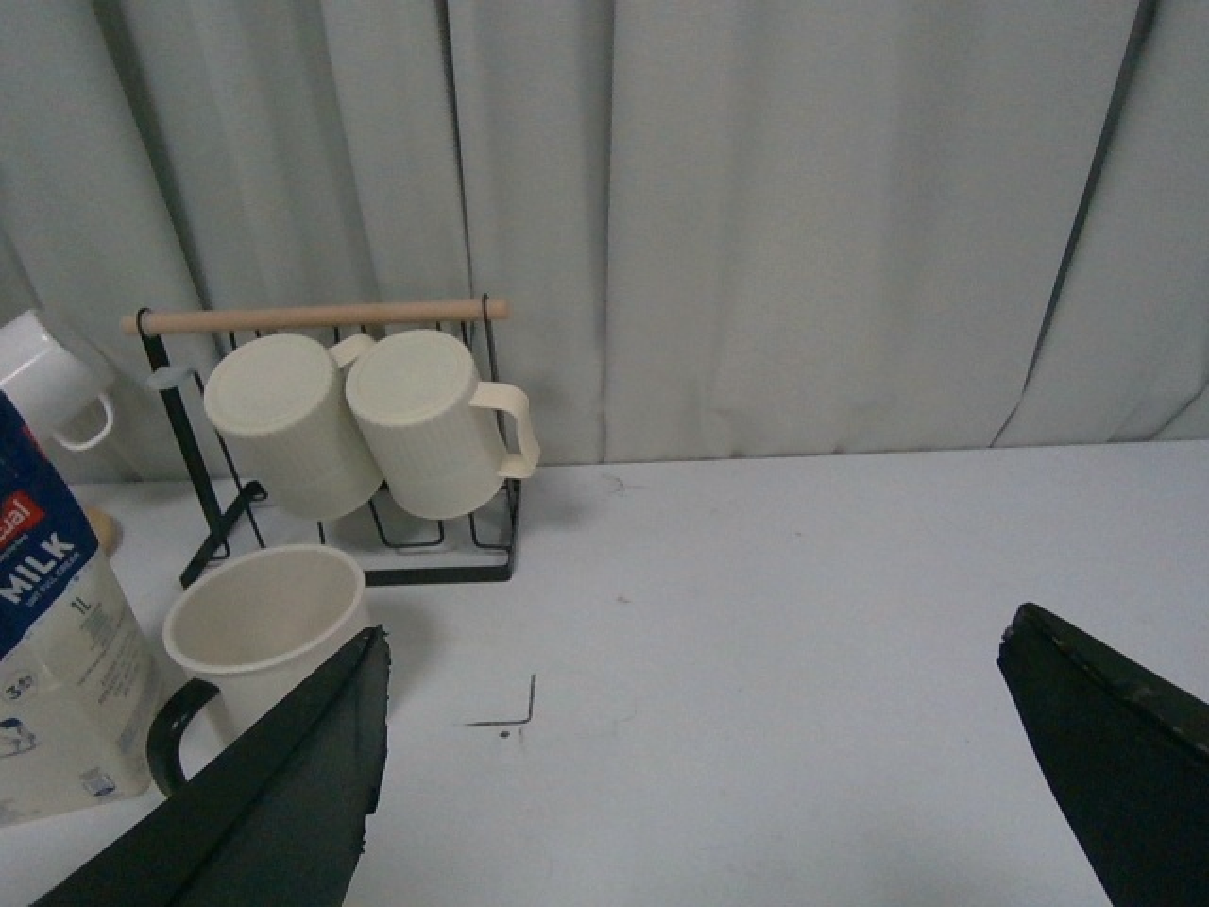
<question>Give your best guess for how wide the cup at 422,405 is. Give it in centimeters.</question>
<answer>Maybe 8.8 centimeters.</answer>
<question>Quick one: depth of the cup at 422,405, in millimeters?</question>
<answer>The depth is 419 millimeters.</answer>
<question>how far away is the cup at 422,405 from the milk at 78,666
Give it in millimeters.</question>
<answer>They're about 204 millimeters apart.</answer>
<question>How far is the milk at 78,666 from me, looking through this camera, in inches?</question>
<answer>13.6 inches.</answer>
